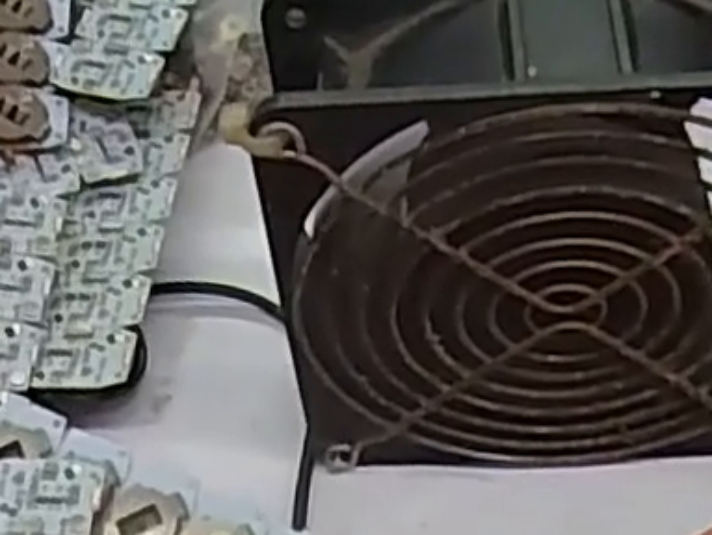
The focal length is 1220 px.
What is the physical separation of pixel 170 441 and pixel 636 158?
0.15 meters

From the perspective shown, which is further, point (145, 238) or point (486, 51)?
point (145, 238)

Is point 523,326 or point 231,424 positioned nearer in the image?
point 523,326

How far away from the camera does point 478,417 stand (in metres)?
0.28

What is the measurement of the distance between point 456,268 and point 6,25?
173 millimetres

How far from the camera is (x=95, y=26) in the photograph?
0.35 m

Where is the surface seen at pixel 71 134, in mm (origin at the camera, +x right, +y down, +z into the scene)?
(-79, -37, 340)

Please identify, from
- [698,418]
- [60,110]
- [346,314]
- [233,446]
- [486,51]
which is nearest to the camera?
[486,51]

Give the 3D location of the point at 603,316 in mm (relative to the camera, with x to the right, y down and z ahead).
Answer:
(51, 10, 253)

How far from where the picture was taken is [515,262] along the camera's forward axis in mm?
242

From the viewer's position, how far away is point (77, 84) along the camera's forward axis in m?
0.34

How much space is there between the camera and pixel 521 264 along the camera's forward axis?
0.795ft

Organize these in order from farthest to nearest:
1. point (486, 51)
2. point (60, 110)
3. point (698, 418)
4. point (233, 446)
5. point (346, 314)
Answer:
point (60, 110), point (233, 446), point (698, 418), point (346, 314), point (486, 51)

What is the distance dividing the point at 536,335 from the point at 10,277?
13.5 centimetres

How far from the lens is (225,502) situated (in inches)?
11.07

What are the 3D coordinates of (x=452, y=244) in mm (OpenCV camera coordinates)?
(19, -4, 237)

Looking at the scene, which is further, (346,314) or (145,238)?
(145,238)

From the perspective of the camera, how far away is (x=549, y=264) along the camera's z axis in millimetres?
243

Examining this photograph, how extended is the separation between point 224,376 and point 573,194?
0.434 ft

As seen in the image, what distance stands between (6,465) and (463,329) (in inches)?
4.28

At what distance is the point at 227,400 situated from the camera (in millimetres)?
321

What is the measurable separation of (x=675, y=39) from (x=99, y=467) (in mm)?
156

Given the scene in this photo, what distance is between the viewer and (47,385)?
0.30 meters
